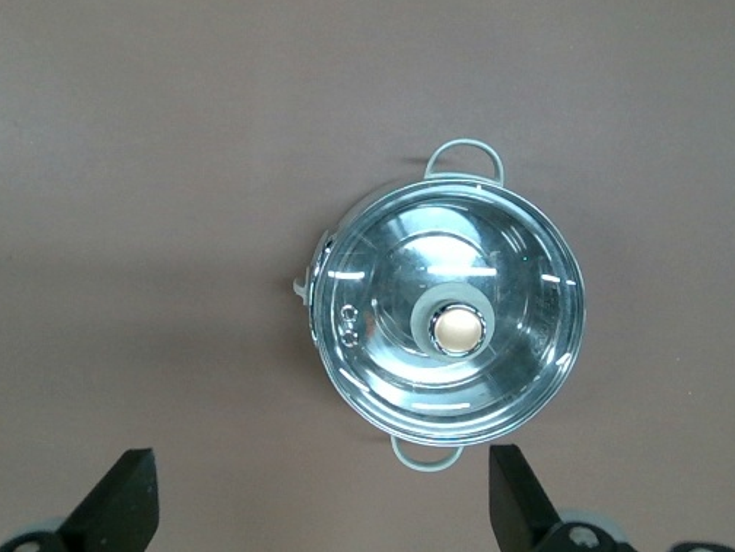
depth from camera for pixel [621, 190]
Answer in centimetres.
Roughly 61 centimetres

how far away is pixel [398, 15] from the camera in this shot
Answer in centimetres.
Roughly 59 centimetres

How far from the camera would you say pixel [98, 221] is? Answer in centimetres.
Roughly 62 centimetres

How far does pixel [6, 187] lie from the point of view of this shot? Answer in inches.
Roughly 24 inches

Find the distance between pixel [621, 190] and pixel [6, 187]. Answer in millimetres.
Roughly 678 millimetres

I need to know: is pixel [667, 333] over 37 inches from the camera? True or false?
False

